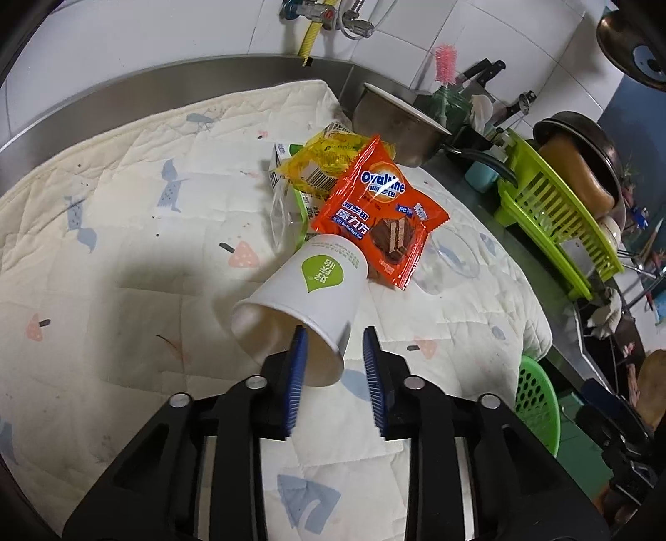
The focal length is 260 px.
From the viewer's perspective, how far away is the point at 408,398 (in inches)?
2.88

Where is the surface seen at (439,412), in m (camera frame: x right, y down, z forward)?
(0.030, 0.041, 0.061)

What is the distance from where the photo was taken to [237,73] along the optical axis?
24.9 centimetres

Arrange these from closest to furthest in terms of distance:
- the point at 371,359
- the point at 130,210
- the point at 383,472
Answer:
the point at 371,359, the point at 383,472, the point at 130,210

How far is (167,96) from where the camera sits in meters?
0.19

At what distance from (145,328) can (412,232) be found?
22.1 centimetres

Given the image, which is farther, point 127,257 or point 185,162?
point 185,162

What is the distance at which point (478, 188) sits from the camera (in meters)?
0.52

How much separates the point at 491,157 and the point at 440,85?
0.24 metres

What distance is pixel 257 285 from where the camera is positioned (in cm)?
19.1

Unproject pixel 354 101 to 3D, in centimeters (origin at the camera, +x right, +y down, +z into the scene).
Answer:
(4.6, -39.4, 51.1)

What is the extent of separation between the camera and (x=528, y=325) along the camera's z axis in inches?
12.30

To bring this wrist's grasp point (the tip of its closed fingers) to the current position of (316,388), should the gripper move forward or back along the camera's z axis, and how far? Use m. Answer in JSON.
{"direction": "forward", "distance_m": 0.030}

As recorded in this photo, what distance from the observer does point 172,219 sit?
19.5 cm

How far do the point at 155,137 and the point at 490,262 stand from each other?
47.2 centimetres

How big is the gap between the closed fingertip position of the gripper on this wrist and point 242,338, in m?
0.06

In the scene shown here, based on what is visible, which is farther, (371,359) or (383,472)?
(383,472)

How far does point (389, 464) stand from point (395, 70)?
2.199ft

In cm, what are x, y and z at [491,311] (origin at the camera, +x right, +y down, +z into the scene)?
(19.2, 5.3, 27.1)

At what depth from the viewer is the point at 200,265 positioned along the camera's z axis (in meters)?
0.18

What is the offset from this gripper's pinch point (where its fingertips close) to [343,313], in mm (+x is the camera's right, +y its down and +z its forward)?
(4, -12, 1)

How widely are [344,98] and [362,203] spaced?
492 millimetres

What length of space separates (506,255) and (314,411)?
401 mm

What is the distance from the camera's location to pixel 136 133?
0.18 meters

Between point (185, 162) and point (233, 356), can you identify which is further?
point (185, 162)

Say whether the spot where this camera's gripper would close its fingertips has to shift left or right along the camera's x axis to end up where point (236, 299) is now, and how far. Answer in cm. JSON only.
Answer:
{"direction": "left", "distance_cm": 7.2}

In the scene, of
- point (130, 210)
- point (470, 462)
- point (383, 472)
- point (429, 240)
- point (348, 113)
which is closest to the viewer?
point (470, 462)
